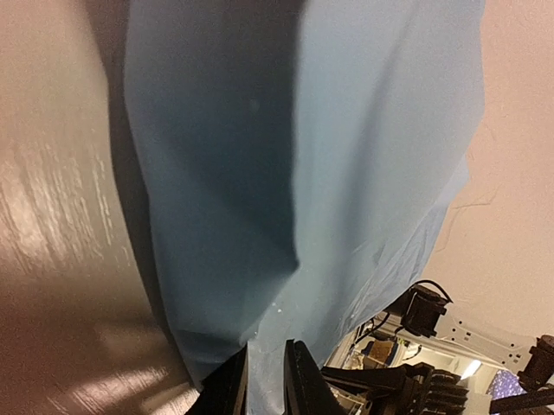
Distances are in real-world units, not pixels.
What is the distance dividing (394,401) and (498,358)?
0.355 metres

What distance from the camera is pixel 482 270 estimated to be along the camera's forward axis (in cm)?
58.8

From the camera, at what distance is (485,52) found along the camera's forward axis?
1.403 feet

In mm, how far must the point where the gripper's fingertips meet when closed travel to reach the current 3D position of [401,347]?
888

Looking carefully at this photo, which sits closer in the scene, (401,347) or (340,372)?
(340,372)

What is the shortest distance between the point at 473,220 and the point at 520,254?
16.3 cm

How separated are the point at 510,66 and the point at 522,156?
0.622 ft

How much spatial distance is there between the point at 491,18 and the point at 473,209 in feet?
1.375

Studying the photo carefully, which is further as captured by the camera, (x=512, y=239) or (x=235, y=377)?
(x=512, y=239)

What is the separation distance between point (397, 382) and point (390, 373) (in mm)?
11

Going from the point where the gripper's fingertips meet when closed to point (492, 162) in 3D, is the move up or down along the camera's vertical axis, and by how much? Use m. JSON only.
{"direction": "up", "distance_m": 0.137}

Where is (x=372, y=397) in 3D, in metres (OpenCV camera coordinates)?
(0.085, 0.161, 0.196)

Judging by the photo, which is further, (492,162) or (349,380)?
(492,162)

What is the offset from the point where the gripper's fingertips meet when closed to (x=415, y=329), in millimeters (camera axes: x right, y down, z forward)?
(272, 188, 378)

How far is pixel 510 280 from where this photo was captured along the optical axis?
55.3cm

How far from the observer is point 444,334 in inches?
17.02

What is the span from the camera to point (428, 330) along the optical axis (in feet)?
1.485

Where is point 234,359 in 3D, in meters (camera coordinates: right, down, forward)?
(-0.010, 0.046, 0.077)

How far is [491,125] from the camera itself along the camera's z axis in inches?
18.83

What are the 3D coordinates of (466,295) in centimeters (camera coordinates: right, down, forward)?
(51.7, 24.5, 63.1)

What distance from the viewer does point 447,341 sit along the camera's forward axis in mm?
426

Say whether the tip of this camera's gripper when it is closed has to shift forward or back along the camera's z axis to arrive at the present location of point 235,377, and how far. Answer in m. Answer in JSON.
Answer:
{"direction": "back", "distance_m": 0.025}

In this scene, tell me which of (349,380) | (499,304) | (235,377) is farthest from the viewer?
(499,304)

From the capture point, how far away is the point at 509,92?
430mm

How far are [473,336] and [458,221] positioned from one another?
28.0 cm

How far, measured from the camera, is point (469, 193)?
551mm

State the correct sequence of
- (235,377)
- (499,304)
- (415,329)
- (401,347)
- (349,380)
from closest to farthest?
(235,377) → (349,380) → (415,329) → (499,304) → (401,347)
